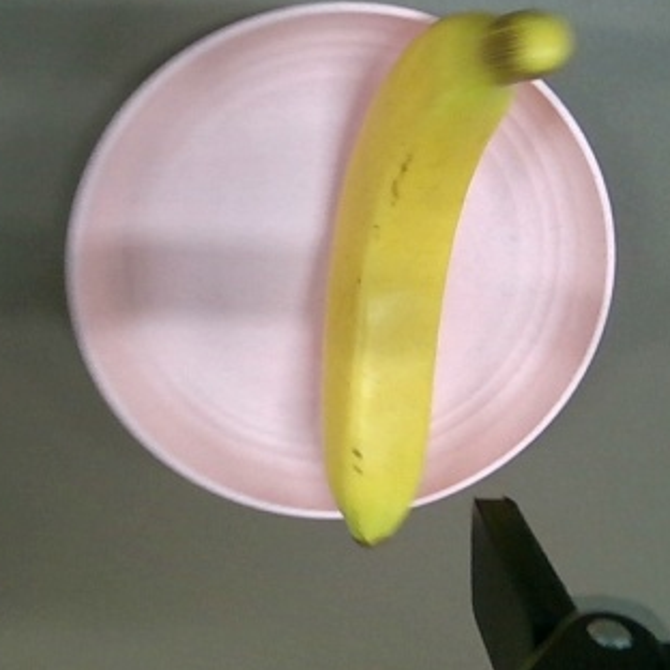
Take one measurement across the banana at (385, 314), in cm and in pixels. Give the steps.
Physical span ≈ 18.4 cm
Opposite edges: (328, 479), (491, 15)
Apparent span = √((491 − 328)² + (479 − 15)²) = 492 px
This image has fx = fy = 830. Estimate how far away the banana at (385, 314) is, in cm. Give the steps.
Depth = focal length × physical span ÷ apparent span = 830 × 18.4 ÷ 492 = 31.0 cm
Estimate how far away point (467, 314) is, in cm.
32.0
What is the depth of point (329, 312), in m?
0.316
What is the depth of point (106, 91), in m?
0.307
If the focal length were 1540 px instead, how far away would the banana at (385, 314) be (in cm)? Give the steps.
Depth = focal length × physical span ÷ apparent span = 1540 × 18.4 ÷ 492 = 57.6 cm
